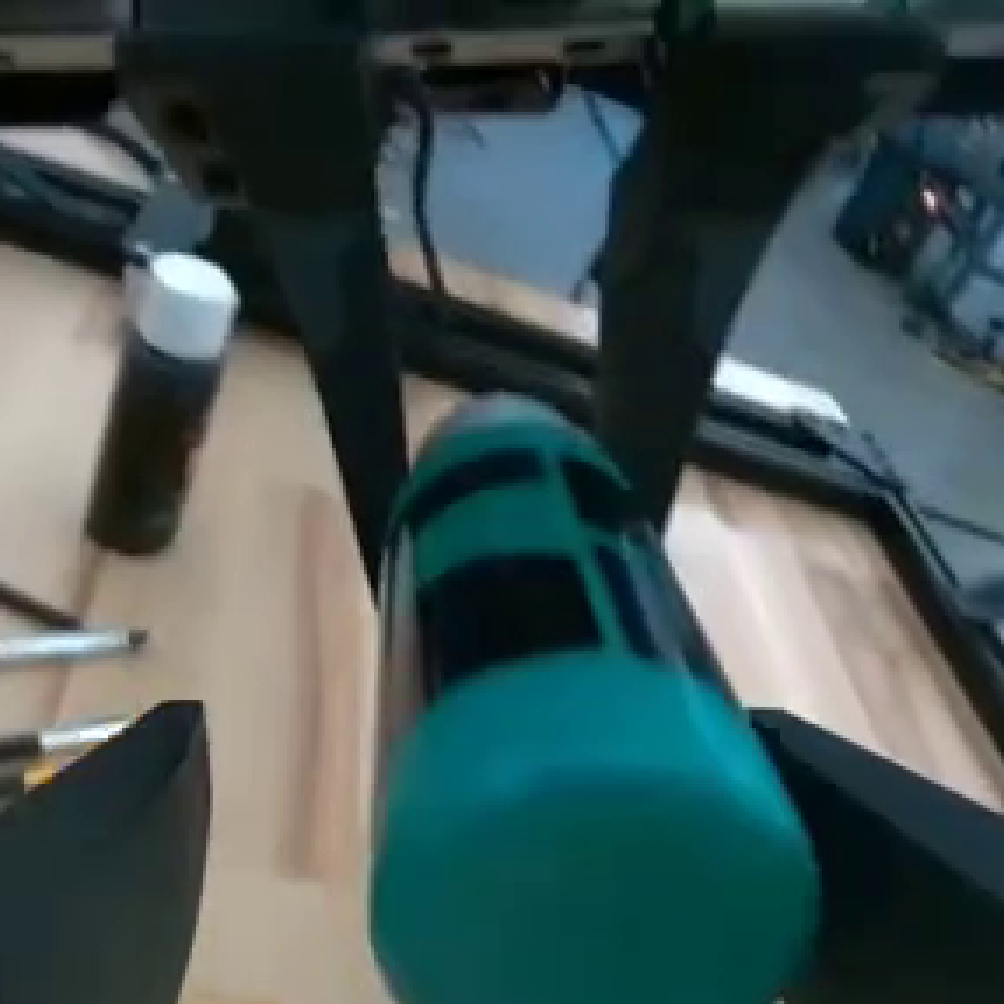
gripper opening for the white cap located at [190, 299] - 28 millimetres
